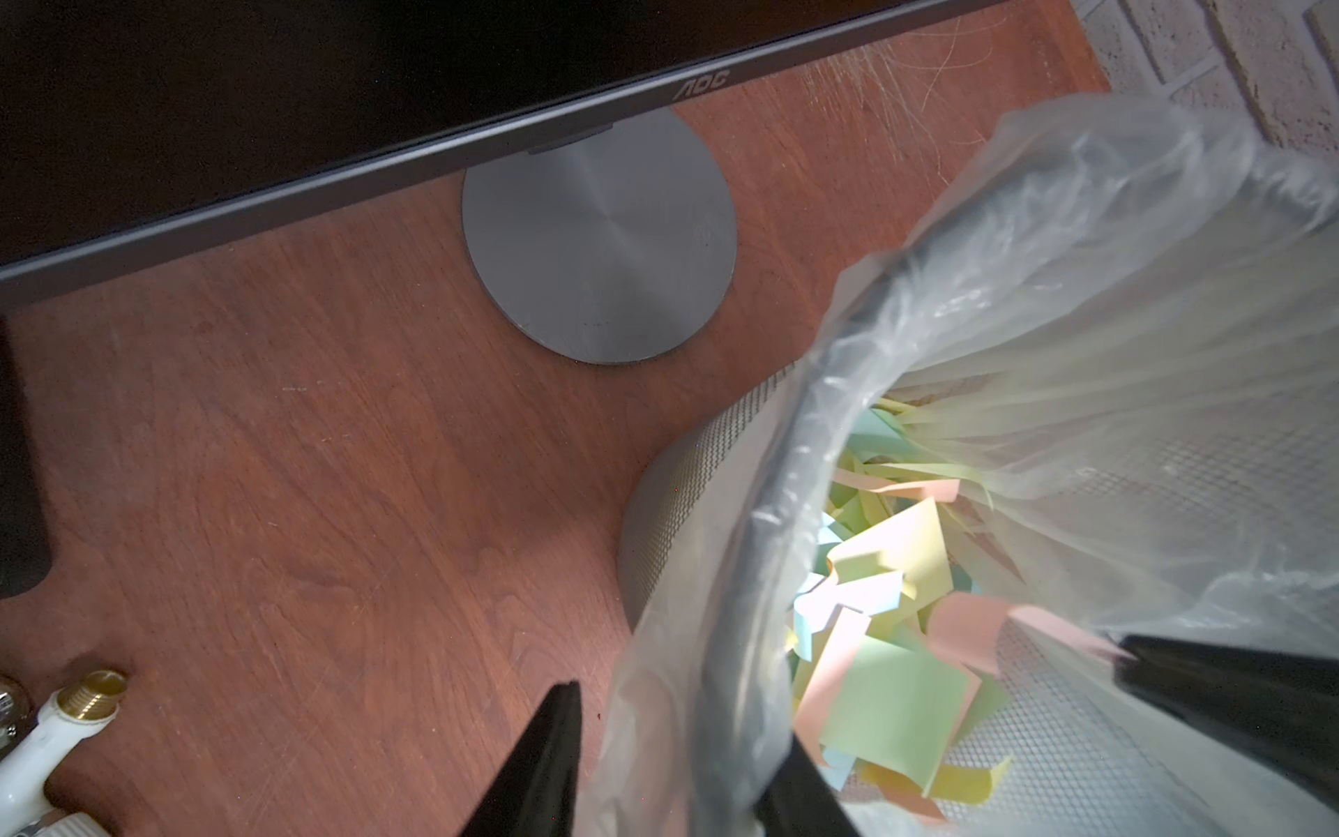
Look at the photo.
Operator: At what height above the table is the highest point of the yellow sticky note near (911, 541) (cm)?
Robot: Around 13.5 centimeters.
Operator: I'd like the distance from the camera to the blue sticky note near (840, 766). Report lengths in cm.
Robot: Around 20.5 centimeters.
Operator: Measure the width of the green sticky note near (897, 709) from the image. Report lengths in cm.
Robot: Around 5.2 centimeters.
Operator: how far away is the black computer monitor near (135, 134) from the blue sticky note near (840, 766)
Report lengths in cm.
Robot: Around 30.9 centimeters.
